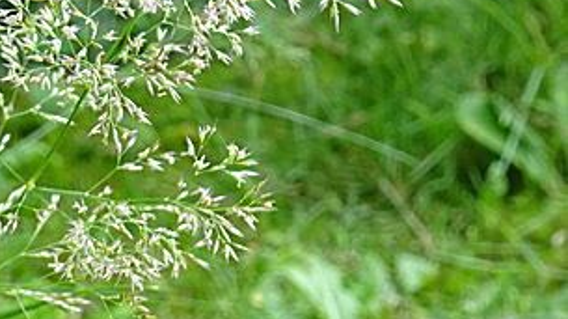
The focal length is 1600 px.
1. am i right that the green grass blade at column 310, row 124 is further from camera than the tall grass clump
1: No 2: Yes
2: Yes
2. Can you measure the green grass blade at column 310, row 124 to the tall grass clump at column 79, row 97?
1: 42.6 cm 2: 24.2 cm 3: 131.8 cm 4: 74.9 cm
2: 24.2 cm
3. At what distance from the camera does pixel column 339, row 187 appear?
1: 56.4 cm 2: 23.4 cm 3: 36.4 cm 4: 15.1 cm
1: 56.4 cm
4. What distance separates pixel column 531, row 267 from the camera?
1: 99.9 cm 2: 51.1 cm
2: 51.1 cm
5. Let me know the depth of pixel column 513, row 17.
1: 221.2 cm 2: 57.8 cm 3: 113.1 cm 4: 29.5 cm
2: 57.8 cm
6. Tell me the distance between the camera and pixel column 446, row 94.
1: 93.6 cm 2: 56.8 cm
2: 56.8 cm
7. So how far is pixel column 531, row 267 from pixel column 513, row 17?
1: 10.5 cm 2: 3.0 cm 3: 4.5 cm 4: 6.9 cm
1: 10.5 cm
